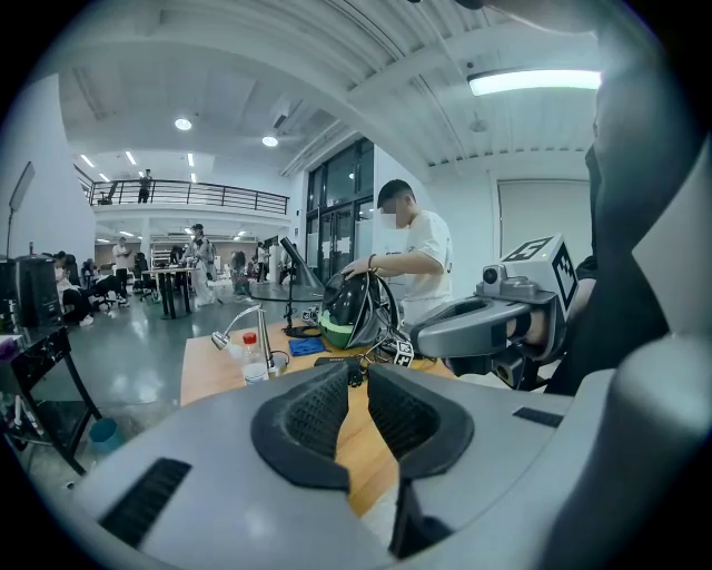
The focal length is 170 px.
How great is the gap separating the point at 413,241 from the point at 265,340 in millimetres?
814

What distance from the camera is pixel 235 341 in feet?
2.22

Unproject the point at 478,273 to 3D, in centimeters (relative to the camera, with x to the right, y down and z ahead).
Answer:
(178.4, -16.9, 213.2)

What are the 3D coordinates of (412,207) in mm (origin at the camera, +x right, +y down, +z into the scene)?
(321, -446, 892)

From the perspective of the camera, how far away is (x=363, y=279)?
696 mm

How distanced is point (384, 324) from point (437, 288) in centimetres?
39.3

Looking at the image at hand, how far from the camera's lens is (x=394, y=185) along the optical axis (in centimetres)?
87.6

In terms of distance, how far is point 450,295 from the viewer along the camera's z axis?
0.89 m

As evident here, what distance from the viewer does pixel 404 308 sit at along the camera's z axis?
39.80 inches

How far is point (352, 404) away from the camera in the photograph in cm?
38.3

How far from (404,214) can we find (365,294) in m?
0.56

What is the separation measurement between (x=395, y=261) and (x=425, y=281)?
10.56 inches

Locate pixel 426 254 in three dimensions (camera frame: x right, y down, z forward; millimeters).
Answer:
(314, -137, 714)

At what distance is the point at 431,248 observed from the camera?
71.5 centimetres

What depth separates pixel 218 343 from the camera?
42.7 cm

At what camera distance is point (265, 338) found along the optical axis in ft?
1.50
